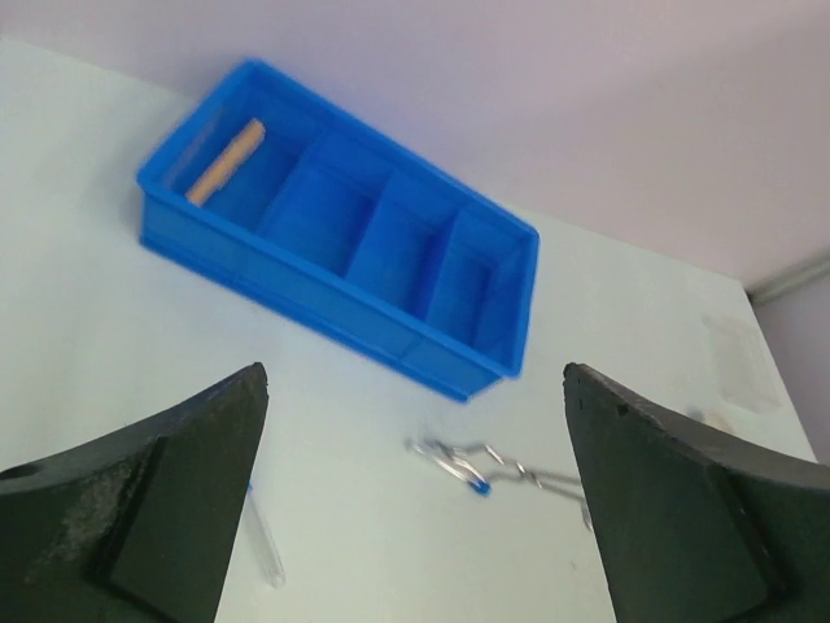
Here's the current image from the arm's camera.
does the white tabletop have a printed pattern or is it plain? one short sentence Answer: The tabletop is plain, with no printed pattern.
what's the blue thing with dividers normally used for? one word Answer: storage
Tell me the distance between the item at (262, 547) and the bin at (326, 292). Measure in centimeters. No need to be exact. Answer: 20cm
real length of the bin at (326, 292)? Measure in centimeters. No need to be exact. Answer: 35cm
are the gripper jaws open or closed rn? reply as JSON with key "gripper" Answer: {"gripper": "open"}
